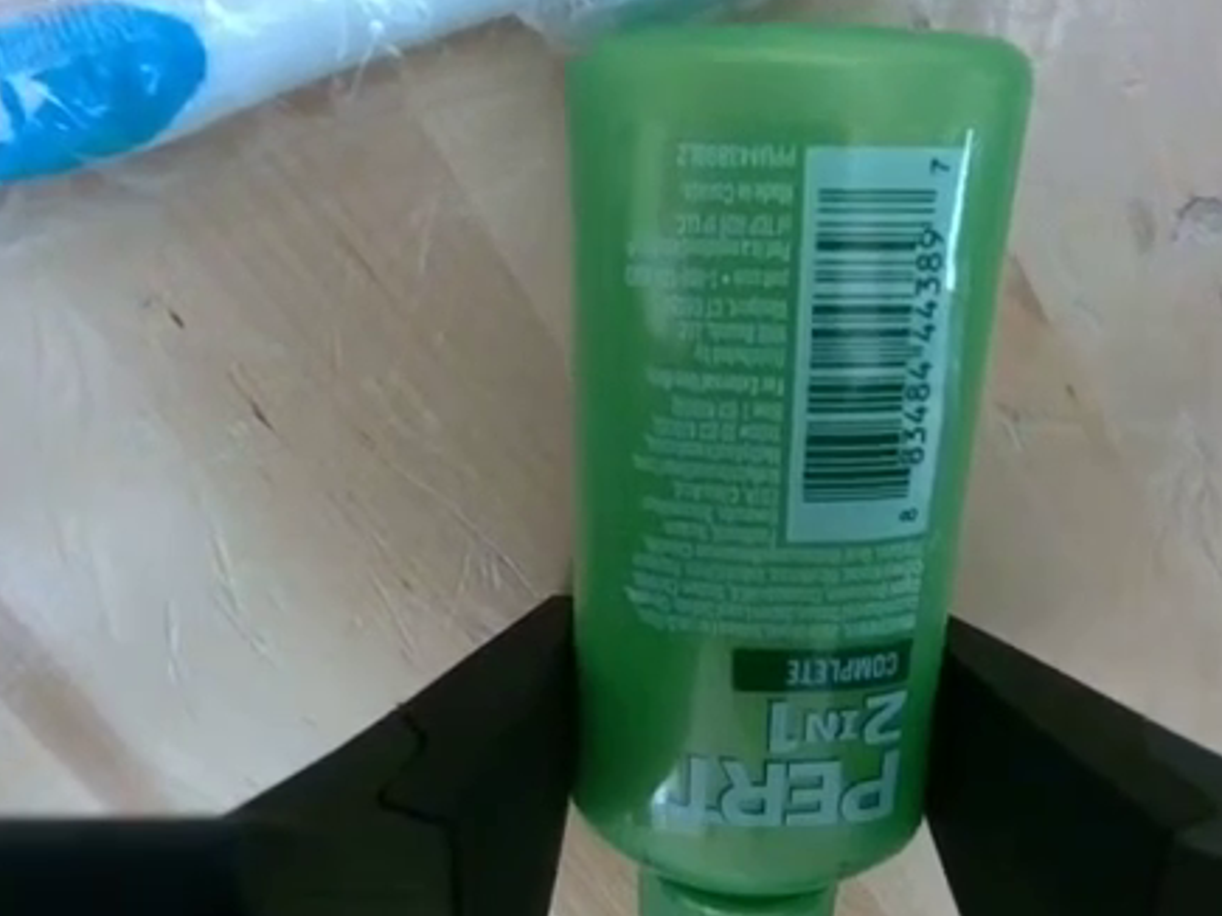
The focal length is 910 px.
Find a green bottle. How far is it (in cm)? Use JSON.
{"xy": [796, 153], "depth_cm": 6.9}
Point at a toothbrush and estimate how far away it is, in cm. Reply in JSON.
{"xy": [77, 85], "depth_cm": 8.0}
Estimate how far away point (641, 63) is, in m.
0.07
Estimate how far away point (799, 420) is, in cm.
7.5
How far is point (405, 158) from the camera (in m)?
0.09
